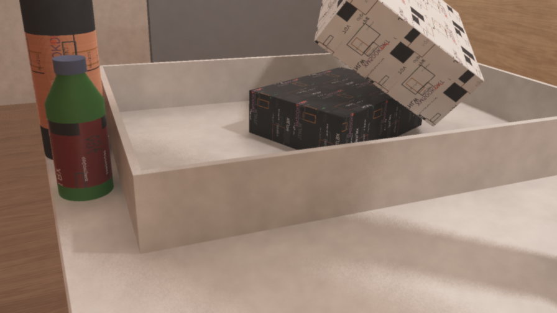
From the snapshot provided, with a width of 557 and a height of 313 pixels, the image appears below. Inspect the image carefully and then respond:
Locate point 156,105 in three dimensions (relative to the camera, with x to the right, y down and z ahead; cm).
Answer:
(-19.2, -8.1, 78.8)

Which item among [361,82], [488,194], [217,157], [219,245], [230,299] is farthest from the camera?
[361,82]

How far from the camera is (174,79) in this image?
30.84 inches

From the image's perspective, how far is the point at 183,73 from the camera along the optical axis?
78.5 cm

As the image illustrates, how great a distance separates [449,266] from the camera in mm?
427

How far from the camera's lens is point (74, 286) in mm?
387

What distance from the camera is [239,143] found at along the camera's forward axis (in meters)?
0.664

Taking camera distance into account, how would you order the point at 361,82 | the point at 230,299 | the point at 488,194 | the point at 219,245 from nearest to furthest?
the point at 230,299 < the point at 219,245 < the point at 488,194 < the point at 361,82

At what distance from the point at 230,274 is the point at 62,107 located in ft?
0.750

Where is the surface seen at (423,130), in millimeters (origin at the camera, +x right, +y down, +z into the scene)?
(214, -38, 734)

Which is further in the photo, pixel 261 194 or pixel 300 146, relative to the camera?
pixel 300 146

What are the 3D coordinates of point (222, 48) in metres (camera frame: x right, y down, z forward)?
(-0.250, -0.488, 2.245)

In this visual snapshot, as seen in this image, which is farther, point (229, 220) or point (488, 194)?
point (488, 194)

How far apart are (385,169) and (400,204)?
51mm

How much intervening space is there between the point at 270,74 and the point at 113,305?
546 mm

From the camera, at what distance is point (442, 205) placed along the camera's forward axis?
20.81 inches

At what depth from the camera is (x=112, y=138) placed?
1.984ft

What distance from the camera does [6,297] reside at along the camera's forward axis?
178.1 cm

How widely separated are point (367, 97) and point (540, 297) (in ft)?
1.127

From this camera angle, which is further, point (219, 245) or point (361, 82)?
point (361, 82)

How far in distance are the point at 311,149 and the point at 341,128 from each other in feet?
0.451

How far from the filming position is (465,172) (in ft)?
1.790

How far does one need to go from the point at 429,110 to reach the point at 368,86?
113mm
